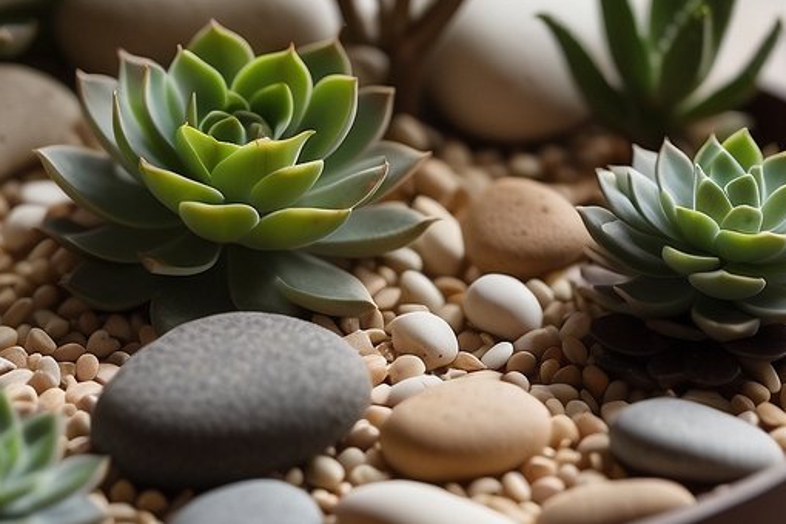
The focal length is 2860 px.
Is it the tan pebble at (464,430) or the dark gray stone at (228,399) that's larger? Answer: The dark gray stone
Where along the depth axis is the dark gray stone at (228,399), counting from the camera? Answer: About 66.5cm
